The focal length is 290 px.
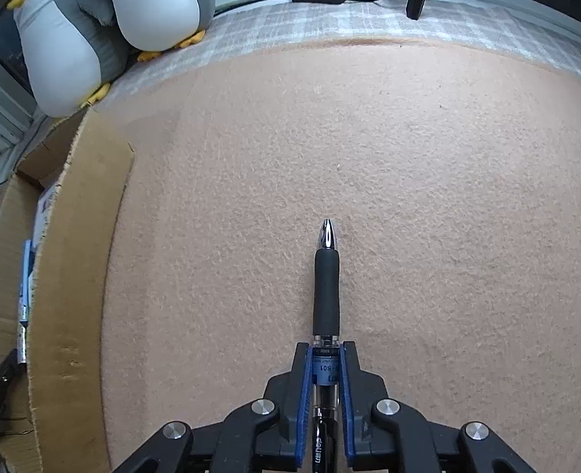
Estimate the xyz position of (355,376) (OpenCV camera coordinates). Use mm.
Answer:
(21, 46, 85)

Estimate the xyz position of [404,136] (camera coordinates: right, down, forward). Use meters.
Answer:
(0.068, -0.064, 0.162)

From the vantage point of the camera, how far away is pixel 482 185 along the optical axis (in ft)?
0.454

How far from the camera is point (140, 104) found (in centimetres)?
25.6

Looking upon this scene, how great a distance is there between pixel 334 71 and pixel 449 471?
0.803ft

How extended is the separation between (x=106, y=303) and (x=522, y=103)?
1.128 feet

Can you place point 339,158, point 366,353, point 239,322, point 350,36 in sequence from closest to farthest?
point 366,353
point 239,322
point 339,158
point 350,36

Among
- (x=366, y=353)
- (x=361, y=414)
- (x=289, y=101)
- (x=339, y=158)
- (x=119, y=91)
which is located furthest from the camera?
(x=119, y=91)

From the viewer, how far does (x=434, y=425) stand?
0.201ft

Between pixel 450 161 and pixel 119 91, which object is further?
pixel 119 91

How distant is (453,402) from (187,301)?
0.490ft

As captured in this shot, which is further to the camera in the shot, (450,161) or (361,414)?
(450,161)

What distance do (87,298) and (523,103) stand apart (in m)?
0.343

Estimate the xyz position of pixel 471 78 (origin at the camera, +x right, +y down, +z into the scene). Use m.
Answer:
(0.136, -0.133, 0.173)

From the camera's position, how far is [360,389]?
7.8 centimetres

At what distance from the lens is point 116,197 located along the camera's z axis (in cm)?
19.0

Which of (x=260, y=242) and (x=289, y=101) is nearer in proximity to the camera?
(x=260, y=242)

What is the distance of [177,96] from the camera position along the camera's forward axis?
238mm

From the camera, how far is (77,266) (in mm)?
145

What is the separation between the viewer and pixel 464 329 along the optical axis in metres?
0.114

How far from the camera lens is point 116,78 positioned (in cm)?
32.1

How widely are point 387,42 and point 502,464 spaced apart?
0.943 ft

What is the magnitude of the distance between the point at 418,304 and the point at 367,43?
0.734ft
